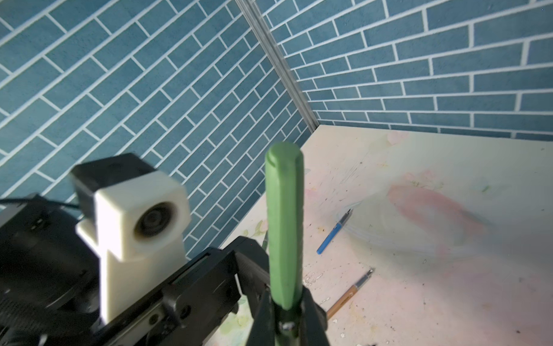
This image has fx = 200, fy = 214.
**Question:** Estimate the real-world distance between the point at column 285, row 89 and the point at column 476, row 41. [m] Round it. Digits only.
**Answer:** 0.52

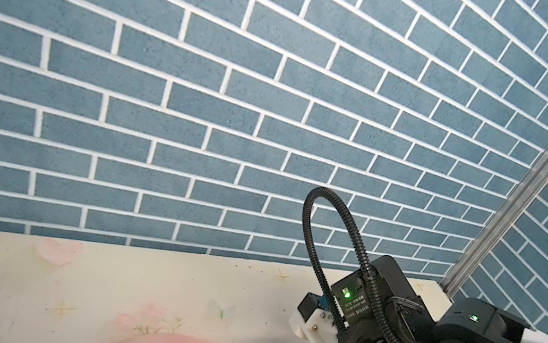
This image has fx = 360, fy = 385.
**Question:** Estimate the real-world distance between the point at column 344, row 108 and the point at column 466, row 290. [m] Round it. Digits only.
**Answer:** 0.62

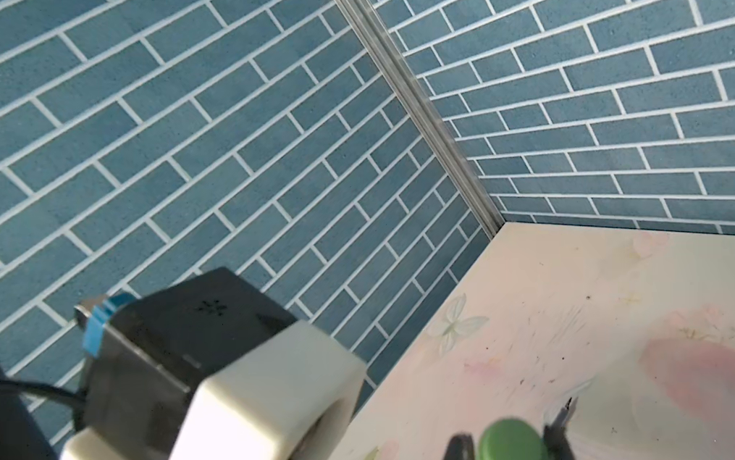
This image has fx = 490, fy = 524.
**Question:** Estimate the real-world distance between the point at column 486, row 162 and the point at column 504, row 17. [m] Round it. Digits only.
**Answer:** 0.29

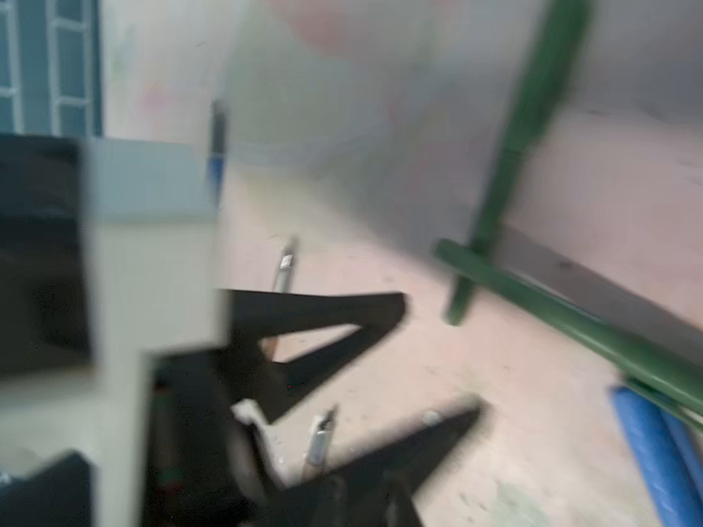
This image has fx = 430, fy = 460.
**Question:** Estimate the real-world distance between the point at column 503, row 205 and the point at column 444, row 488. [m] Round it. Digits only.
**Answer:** 0.15

